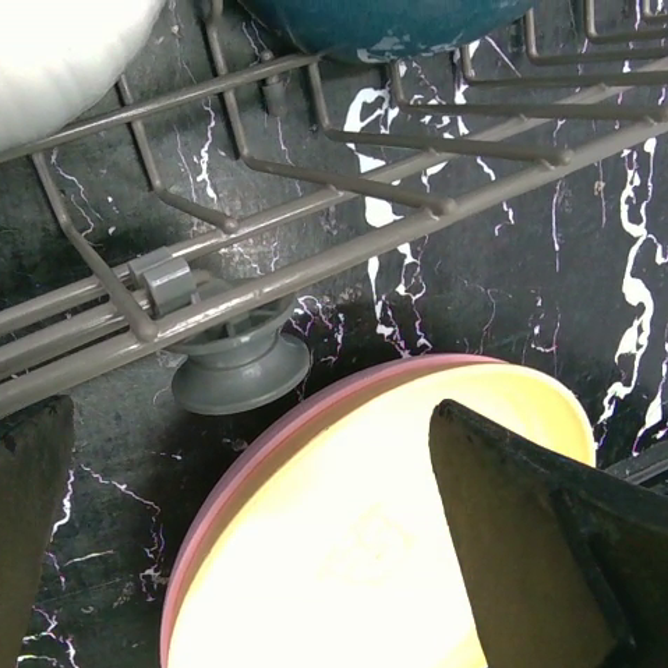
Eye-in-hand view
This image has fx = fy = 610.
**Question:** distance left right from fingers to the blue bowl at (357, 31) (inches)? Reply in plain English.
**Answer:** Something like 0.9 inches to the right.

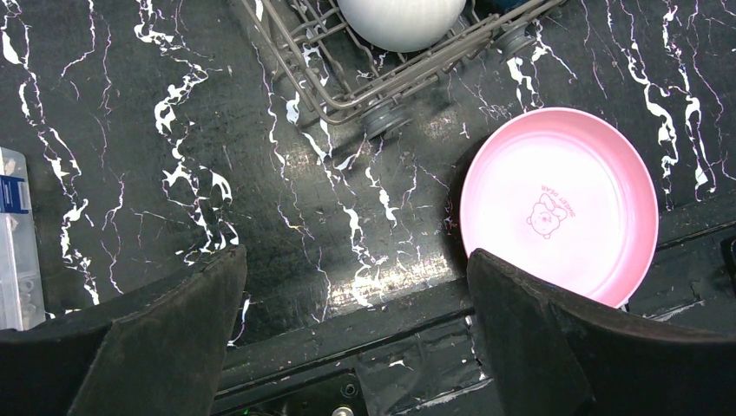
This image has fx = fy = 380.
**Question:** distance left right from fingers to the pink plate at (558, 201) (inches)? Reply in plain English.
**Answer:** Something like 7.6 inches to the right.

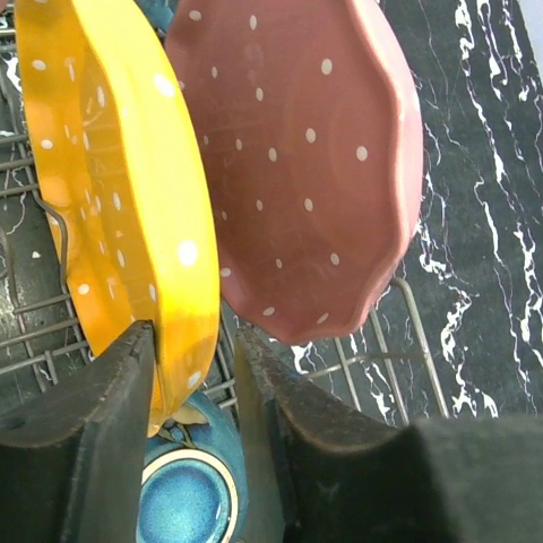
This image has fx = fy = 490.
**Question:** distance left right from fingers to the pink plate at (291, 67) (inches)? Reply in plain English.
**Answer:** Something like 1.6 inches to the right.

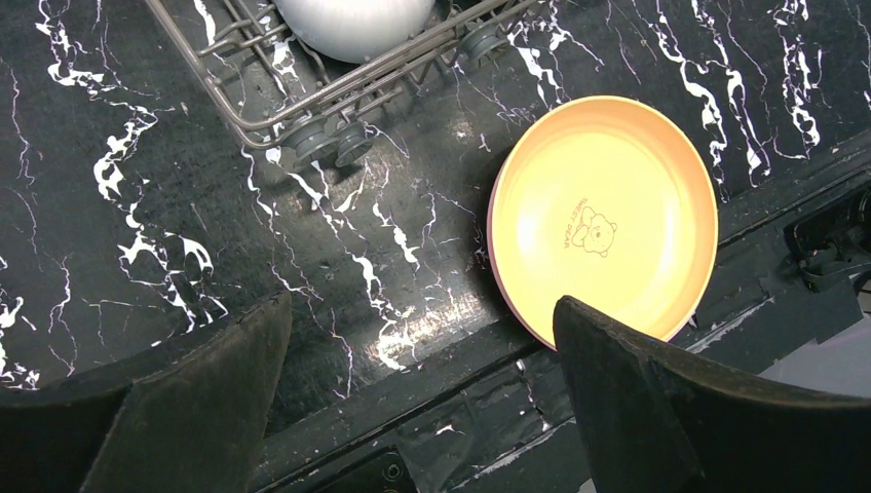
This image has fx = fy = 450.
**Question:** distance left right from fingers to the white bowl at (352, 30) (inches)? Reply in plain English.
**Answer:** Something like 1.8 inches to the left.

